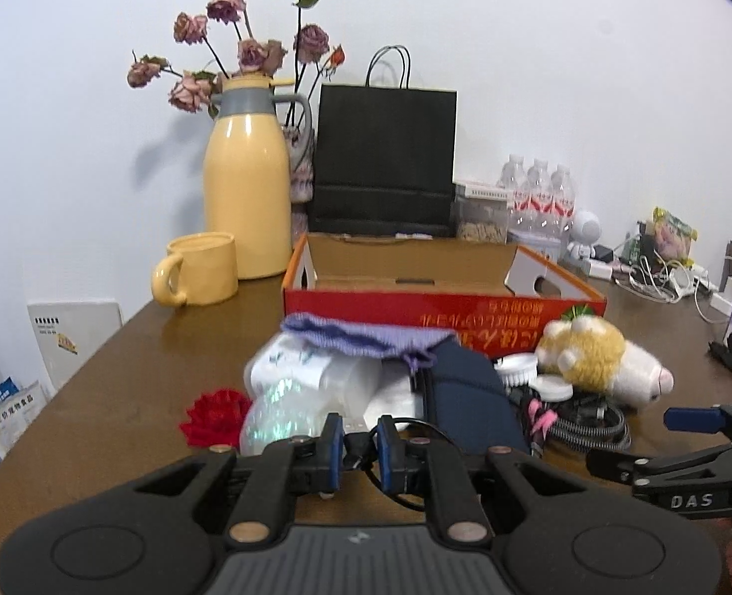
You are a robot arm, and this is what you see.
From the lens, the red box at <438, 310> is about 12.6 inches away.
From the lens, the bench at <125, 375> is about 11.6 inches away.
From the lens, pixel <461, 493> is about 2.7 inches away.
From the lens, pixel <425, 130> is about 24.6 inches away.
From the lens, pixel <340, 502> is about 7.5 inches away.
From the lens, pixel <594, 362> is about 9.7 inches away.
